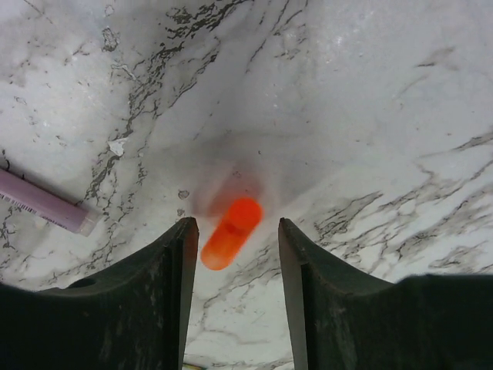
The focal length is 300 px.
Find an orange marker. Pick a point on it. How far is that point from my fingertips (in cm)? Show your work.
Where the fingertips would meet: at (237, 226), depth ≈ 14.9 cm
Orange marker: at (243, 216), depth ≈ 15.0 cm
Ahead = object depth − fingertip depth = 15.0 − 14.9 = 0.1 cm
Right of the fingertips ≈ 0.3 cm
Down from the fingertips ≈ -0.5 cm
Straight-line distance = √(ahead² + right² + down²) = √(0.1² + 0.3² + (-0.5)²) = 0.6 cm
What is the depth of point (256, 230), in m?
0.168
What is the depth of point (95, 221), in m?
0.153
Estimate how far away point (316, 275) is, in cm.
7.9
